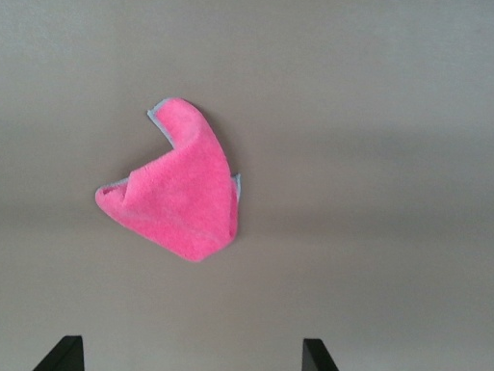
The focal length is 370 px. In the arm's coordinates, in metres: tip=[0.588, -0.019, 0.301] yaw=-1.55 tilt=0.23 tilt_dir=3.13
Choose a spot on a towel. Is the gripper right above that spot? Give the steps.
Towel: at (178, 199)
Going straight down, the gripper lands at: (210, 184)
Gap right in the image ≈ -0.036 m
Gap up in the image ≈ -0.018 m
Image right, in the arm's axes = (cos(yaw), sin(yaw)) = (cos(-1.55), sin(-1.55)) = (0.021, -1.000)
Image up, in the arm's axes = (-sin(yaw), cos(yaw)) = (1.000, 0.021)
Move = gap right × image right + gap up × image up = -0.036 × (0.021, -1.000) + (-0.018) × (1.000, 0.021) = (-0.019, 0.036) m
New position = tip + move = (0.588, -0.019) + (-0.019, 0.036) = (0.569, 0.017) m
Distance to move = √((-0.019)² + 0.036²) = 0.041 m
Lined up (within 0.02 m)? 0.041 ≥ 0.02, so no
